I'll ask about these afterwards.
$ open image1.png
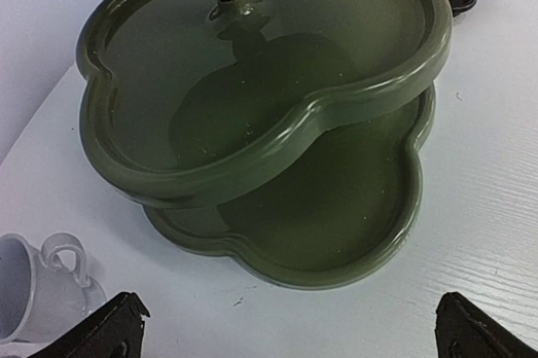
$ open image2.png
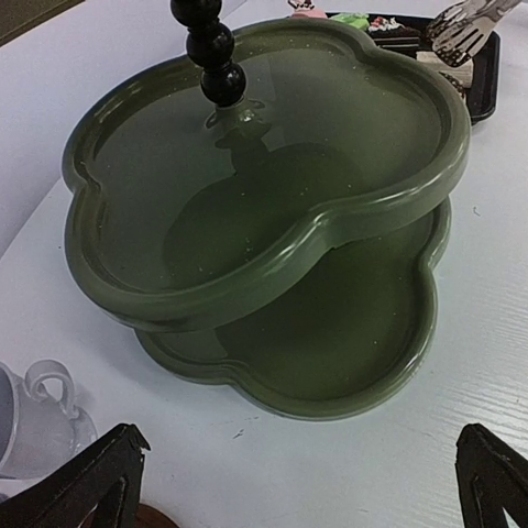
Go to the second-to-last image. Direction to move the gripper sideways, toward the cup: left.
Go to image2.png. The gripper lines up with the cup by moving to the left.
